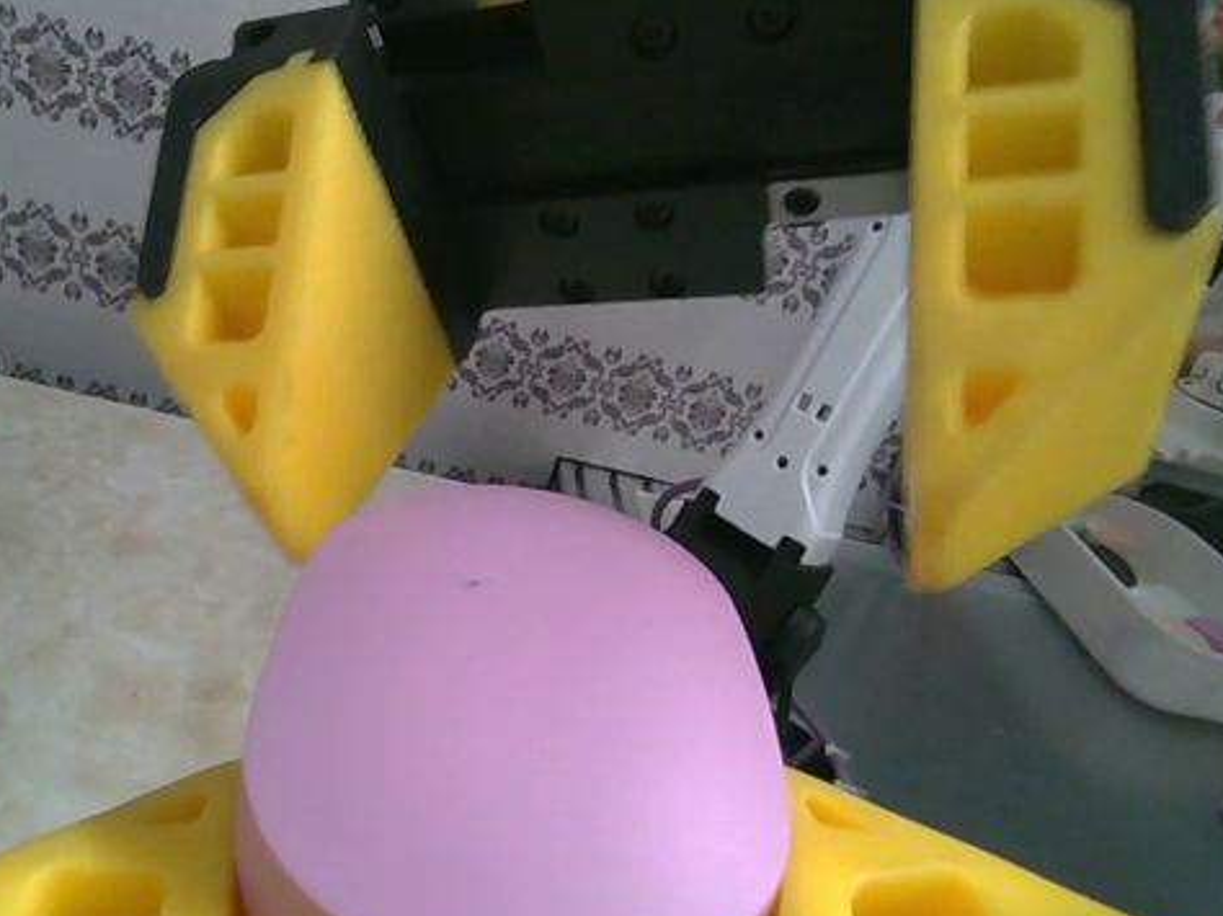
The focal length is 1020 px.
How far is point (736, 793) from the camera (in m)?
0.07
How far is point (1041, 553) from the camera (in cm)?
84.3
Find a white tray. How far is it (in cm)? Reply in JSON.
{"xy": [1175, 674], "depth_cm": 71.3}
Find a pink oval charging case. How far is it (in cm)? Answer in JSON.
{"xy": [512, 850], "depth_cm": 6.1}
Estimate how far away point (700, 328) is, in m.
0.79
